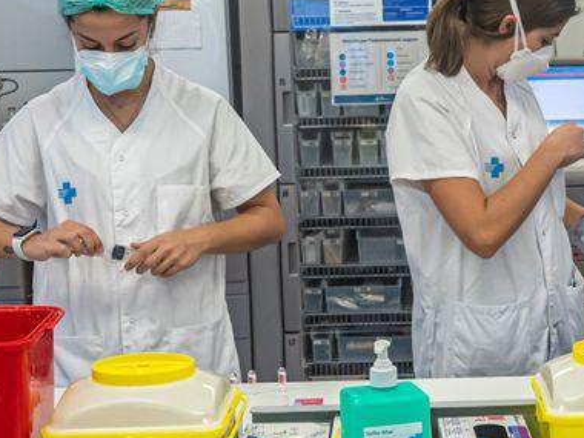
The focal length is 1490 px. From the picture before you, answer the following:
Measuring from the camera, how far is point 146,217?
3087 mm

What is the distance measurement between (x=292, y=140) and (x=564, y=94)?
0.99 meters

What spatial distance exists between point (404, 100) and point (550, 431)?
114 cm

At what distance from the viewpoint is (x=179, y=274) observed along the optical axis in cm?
307

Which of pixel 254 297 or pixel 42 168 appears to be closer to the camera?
pixel 42 168

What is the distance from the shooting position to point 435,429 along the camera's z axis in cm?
227

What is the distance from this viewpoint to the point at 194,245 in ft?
9.59

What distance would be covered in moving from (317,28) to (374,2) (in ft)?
0.71

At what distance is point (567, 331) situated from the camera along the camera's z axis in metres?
3.20

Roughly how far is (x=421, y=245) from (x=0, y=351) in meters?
1.31

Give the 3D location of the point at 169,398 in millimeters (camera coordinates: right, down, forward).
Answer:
(-175, 258, 2134)

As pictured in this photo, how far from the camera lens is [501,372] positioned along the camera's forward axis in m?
3.14

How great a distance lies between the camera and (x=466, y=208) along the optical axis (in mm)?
2985

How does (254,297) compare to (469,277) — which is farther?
(254,297)

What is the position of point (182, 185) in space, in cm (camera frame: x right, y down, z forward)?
(-23, -7, 310)

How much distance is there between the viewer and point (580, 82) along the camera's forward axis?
17.3 ft

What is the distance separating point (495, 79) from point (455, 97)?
12 cm

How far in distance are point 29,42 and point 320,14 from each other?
1.29 metres

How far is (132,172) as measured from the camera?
3087mm

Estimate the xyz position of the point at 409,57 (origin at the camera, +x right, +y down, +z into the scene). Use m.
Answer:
(0.40, -0.55, 5.07)
